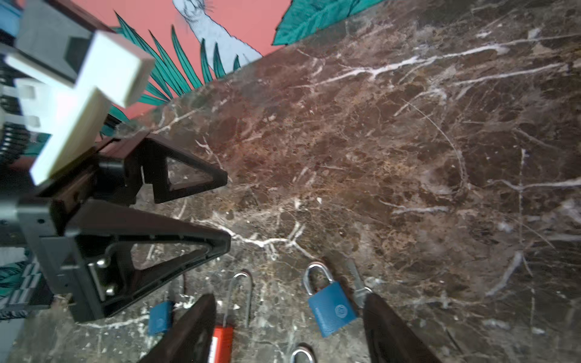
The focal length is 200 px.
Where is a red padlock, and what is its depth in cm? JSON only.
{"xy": [221, 348], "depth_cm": 22.6}
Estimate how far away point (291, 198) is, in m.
0.278
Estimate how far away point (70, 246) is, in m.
0.096
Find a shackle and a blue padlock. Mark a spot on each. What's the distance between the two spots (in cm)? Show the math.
Shackle: at (315, 263), depth ≈ 22.2 cm
Blue padlock: at (329, 304), depth ≈ 19.8 cm
Offset in the image plane ≈ 3.0 cm
Depth offset = 22.2 - 19.8 = 2.4 cm
Straight-line distance = sqrt(offset in the image plane^2 + depth offset^2) = sqrt(3.0^2 + 2.4^2) = 3.8 cm
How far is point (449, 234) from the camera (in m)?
0.187
